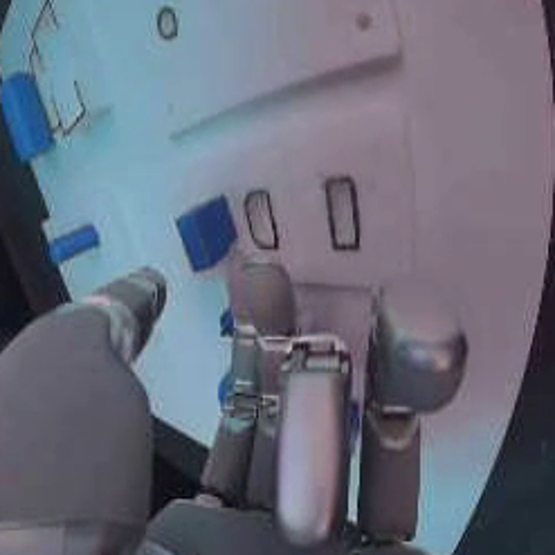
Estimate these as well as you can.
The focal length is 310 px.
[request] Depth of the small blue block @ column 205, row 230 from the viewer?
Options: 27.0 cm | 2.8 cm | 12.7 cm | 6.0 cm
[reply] 12.7 cm
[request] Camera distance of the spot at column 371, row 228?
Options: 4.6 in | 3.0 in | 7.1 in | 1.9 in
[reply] 4.6 in
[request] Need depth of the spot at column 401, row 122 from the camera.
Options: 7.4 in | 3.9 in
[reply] 3.9 in
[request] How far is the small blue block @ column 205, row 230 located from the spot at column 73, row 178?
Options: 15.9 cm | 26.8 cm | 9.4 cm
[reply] 15.9 cm
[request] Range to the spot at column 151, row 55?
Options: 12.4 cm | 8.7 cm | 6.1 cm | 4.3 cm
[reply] 12.4 cm
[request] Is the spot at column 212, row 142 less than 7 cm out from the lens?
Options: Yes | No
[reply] No
